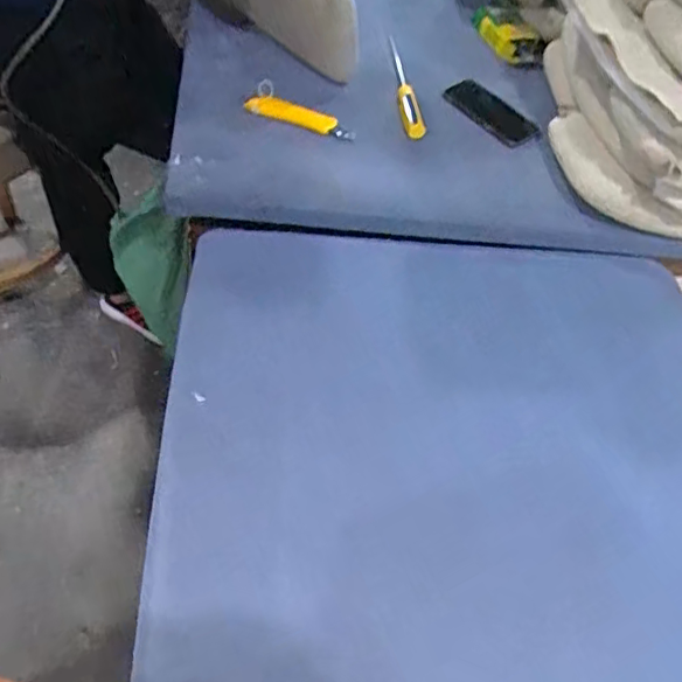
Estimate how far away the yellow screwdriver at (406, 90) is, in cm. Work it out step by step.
Edges: (388, 38), (422, 138)
Physical span parallel to the image plane ≈ 16.3 cm
Span in pixels = sqrt((422 - 388)^2 + (138 - 38)^2) = 106 px
Focal length ≈ 660 px
Depth = focal length * physical span / span in pixels = 660 * 16.3 / 106 = 101.5 cm
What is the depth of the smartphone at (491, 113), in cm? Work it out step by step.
Edges: (453, 84), (529, 140)
Physical span parallel to the image plane ≈ 15.1 cm
Span in pixels = sqrt((529 - 453)^2 + (140 - 84)^2) = 94 px
Depth = focal length * physical span / span in pixels = 660 * 15.1 / 94 = 106.0 cm
